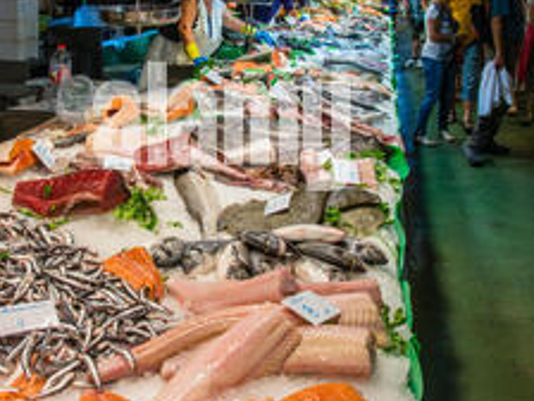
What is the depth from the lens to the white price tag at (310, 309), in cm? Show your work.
Opposite edges: (294, 294), (333, 322)
Real size across the view ≈ 16.3 cm
Size in pixels = sqrt((333 - 294)^2 + (322 - 294)^2) = 48 px
Focal length ≈ 710 px
Depth = focal length * real size / size in pixels = 710 * 16.3 / 48 = 241.1 cm
